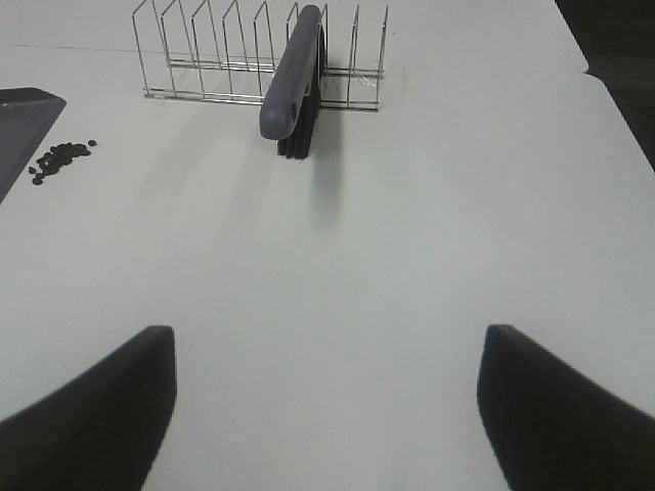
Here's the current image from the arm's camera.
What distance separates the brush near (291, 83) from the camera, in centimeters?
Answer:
It's 45.0 cm away.
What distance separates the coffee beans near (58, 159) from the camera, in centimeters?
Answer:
It's 57.4 cm away.
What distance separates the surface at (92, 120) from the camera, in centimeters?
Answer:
It's 62.7 cm away.
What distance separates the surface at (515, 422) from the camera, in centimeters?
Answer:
It's 10.4 cm away.
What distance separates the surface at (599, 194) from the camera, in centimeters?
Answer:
It's 54.2 cm away.
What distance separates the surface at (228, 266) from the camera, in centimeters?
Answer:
It's 47.0 cm away.
